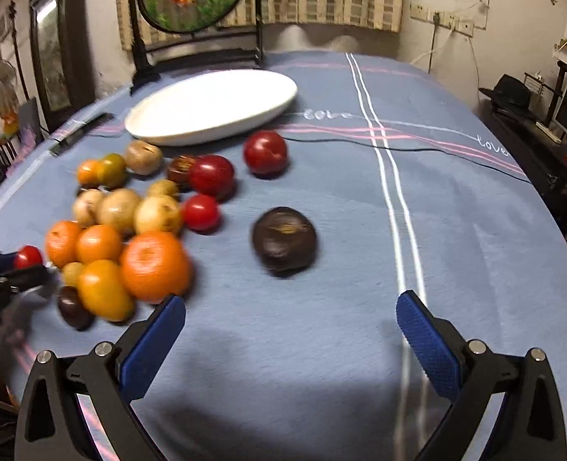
The camera's distance to the wrinkled dark brown-purple round fruit at column 284, row 238 comes out to 155 millimetres.
Seen from the camera, point column 305, row 161 lies at a depth of 242 millimetres.
From the viewpoint of this photo, the table at column 461, row 241 is 165 millimetres away.
From the lens, point column 185, row 247 is about 179 millimetres away.
The distance separating the wrinkled dark brown-purple round fruit at column 284, row 238 and point column 305, row 161 is roughly 115 millimetres.
In camera coordinates, point column 415, row 361 has a depth of 115 millimetres.
